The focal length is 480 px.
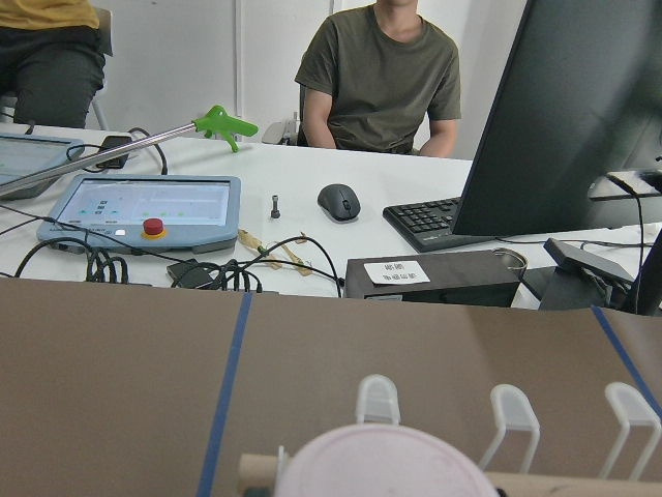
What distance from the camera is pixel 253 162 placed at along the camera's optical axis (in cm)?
105.9

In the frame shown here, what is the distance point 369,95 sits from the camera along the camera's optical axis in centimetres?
144.2

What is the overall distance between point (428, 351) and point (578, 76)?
13.02 inches

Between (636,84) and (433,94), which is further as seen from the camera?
(433,94)

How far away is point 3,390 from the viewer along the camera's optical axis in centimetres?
39.5

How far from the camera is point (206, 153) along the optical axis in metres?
1.070

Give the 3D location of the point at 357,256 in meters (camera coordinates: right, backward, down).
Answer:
(0.042, -0.796, 0.016)

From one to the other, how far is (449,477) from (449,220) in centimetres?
75.4

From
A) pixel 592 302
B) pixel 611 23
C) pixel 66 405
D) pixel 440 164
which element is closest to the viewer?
pixel 66 405

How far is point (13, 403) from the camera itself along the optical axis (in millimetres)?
386

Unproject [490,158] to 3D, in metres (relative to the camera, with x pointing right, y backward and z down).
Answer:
(0.181, -0.545, -0.100)

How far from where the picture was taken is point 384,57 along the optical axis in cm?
142.2

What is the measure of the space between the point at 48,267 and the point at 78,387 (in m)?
0.360

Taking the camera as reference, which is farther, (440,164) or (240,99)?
(240,99)

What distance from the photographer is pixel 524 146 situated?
545mm

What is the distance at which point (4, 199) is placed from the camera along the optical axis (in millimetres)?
827

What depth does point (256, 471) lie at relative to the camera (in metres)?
0.175

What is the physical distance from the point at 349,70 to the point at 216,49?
1.021 meters

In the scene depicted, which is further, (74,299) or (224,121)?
(224,121)

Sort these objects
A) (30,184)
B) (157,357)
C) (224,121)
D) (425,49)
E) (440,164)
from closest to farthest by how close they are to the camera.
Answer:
(157,357), (30,184), (224,121), (440,164), (425,49)

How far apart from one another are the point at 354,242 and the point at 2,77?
1178 millimetres

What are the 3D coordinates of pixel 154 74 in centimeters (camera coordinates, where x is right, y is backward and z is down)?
(-82.8, -222.7, -80.5)

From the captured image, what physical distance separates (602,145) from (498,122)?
15.8 centimetres
